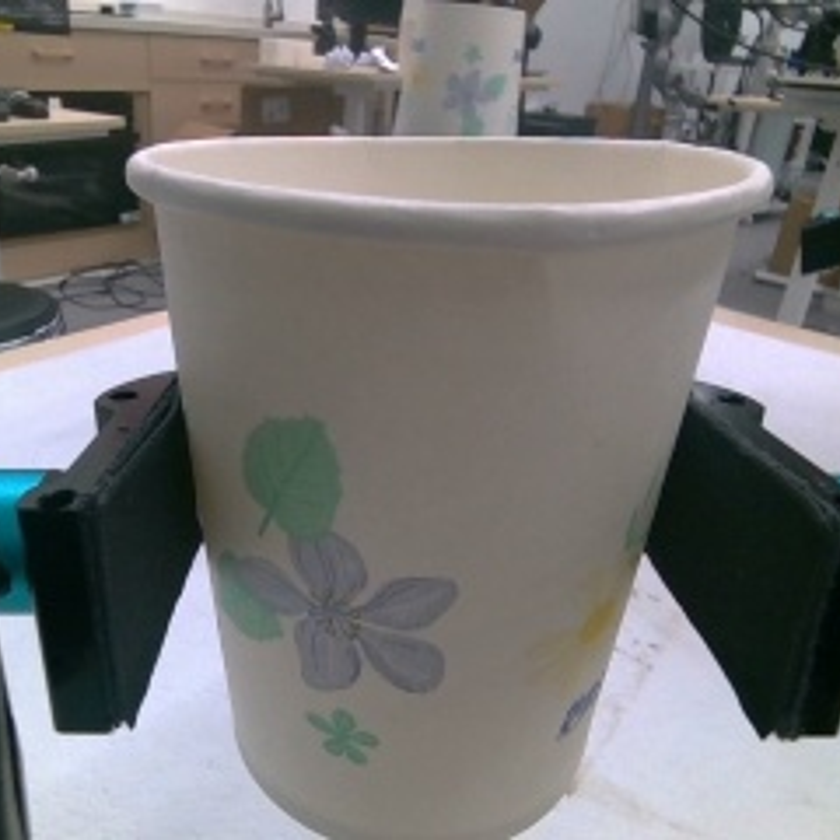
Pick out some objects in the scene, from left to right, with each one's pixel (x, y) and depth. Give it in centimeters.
- beige drawer cabinet: [194, 78]; 270.5 cm
- wooden desk: [369, 92]; 225.8 cm

